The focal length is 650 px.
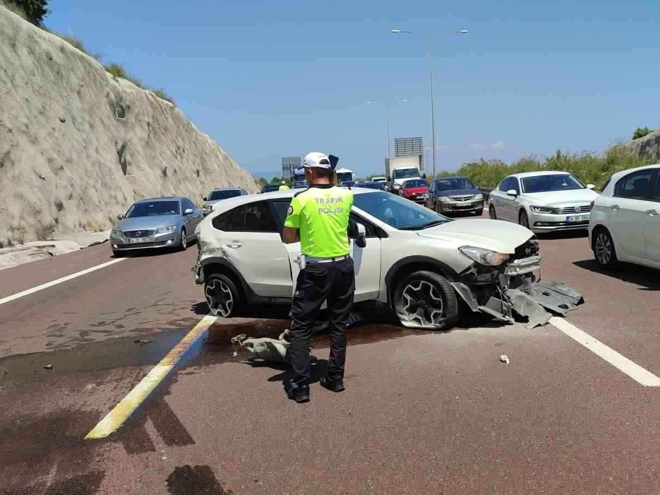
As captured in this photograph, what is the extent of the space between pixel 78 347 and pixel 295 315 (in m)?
3.51

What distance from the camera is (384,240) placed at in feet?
22.5

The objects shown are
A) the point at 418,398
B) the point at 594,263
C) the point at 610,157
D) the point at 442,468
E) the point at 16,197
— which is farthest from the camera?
the point at 610,157

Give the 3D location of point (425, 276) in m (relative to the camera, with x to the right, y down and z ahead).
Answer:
(0.97, 0.29, 6.55)

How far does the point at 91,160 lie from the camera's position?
31.8m

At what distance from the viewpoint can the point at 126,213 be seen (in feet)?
63.3

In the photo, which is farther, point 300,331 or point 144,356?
point 144,356

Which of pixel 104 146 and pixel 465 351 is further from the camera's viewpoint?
pixel 104 146

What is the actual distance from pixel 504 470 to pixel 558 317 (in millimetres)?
3733

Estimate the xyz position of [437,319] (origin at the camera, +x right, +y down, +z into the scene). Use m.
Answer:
(1.11, 0.74, 6.61)

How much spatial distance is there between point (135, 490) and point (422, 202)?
97.1 ft

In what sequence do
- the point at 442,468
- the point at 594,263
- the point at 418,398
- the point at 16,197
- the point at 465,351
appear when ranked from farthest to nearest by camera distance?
the point at 16,197 > the point at 594,263 > the point at 465,351 > the point at 418,398 > the point at 442,468

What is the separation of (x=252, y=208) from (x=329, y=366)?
3.24m

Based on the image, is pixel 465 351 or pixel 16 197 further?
pixel 16 197

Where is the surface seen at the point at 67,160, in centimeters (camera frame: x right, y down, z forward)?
(-1144, -379, 2901)

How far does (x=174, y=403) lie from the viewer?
5121 mm

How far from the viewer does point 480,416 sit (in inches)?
171

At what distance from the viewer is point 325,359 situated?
6061 mm

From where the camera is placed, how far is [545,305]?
7.02 meters

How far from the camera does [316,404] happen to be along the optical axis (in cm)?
487

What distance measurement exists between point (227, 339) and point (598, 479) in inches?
178

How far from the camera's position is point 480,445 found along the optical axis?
3.88 m

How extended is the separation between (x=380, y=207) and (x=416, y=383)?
2806 mm
